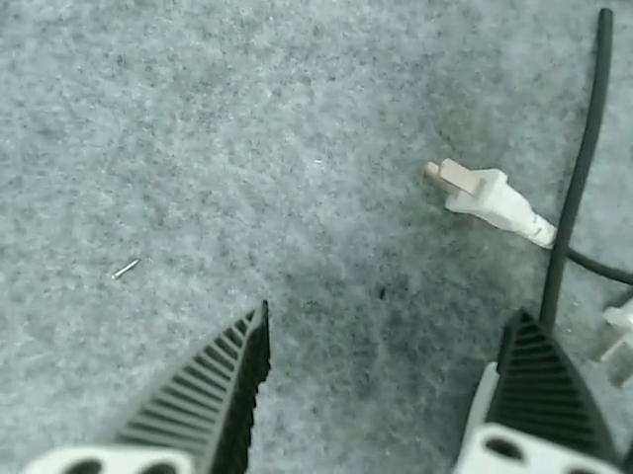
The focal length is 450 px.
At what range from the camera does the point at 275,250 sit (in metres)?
0.15

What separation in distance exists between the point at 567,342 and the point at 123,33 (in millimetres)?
189

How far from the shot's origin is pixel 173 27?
15.7 centimetres

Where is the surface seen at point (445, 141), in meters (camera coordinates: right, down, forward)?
(0.046, -0.034, 0.161)

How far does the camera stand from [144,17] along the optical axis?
156 mm

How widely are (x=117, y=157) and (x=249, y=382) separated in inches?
3.69

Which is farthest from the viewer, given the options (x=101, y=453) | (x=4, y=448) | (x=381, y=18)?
(x=381, y=18)

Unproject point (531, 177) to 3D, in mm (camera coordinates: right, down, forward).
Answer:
(78, -22, 162)

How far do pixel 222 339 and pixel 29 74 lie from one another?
119 millimetres

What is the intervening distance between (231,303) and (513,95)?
0.13 metres

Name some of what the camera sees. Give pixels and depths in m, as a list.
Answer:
- loose plug [485,193]: 0.140 m

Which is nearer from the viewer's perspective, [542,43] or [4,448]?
[4,448]

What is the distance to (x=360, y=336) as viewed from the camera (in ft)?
0.50

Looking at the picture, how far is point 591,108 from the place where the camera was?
16.6 cm

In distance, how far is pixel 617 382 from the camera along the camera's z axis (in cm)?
15.8

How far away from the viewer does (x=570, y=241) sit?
16.1 cm

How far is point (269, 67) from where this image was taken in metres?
0.16
